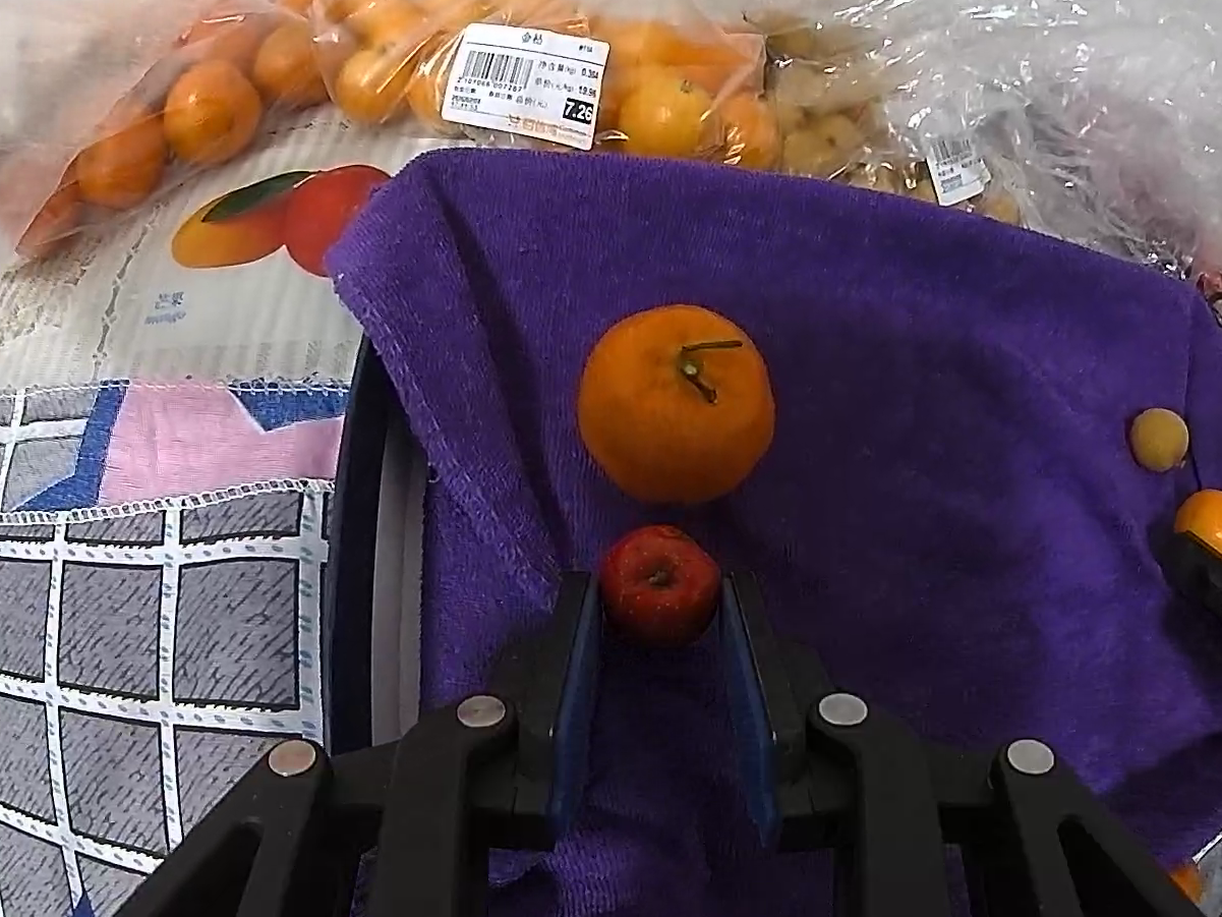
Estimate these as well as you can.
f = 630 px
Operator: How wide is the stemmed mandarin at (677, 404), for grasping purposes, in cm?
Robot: 4.1 cm.
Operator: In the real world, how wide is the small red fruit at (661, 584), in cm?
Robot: 2.3 cm.
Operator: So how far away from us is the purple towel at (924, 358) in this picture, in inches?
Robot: 7.2 in.
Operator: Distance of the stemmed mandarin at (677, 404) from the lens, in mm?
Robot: 121 mm.
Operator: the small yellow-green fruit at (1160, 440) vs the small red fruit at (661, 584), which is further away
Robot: The small yellow-green fruit.
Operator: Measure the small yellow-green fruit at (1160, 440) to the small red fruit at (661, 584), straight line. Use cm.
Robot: 19.7 cm.
